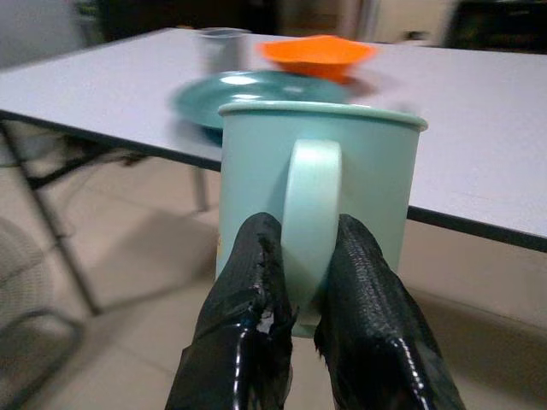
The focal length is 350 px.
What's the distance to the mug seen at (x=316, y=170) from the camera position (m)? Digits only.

0.078

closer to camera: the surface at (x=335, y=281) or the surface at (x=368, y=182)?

surface at (x=335, y=281)

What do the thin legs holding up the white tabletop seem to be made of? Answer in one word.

metal

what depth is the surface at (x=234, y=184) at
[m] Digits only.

0.114

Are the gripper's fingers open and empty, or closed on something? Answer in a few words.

closed on a handle

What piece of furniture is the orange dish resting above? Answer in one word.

table

